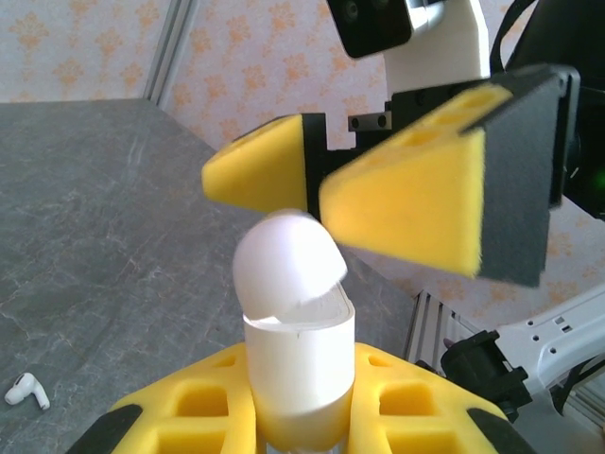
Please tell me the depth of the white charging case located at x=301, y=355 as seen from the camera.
About 6.1 cm

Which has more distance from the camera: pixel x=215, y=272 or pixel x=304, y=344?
Pixel x=215, y=272

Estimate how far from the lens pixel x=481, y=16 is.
About 14.6 cm

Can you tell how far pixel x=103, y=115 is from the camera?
About 66.4 cm

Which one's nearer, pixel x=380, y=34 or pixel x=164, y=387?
Pixel x=164, y=387

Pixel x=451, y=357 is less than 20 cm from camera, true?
No

